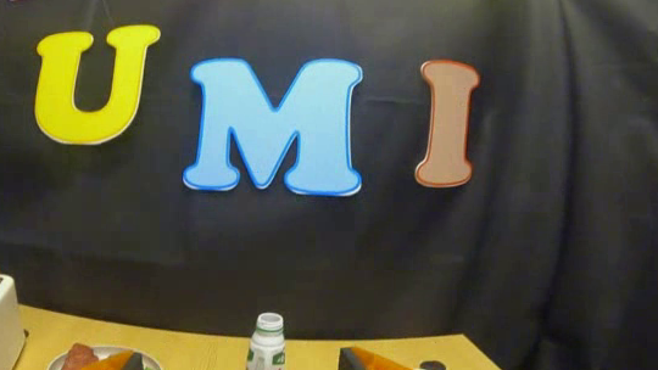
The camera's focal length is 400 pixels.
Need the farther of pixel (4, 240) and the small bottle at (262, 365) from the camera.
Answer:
Pixel (4, 240)
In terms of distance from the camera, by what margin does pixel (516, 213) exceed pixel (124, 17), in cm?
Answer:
15.1 centimeters
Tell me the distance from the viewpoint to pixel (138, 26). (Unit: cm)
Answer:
67.9 centimeters
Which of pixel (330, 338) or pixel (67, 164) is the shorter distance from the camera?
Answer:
Pixel (67, 164)
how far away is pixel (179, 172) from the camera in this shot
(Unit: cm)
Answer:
72.0 centimeters
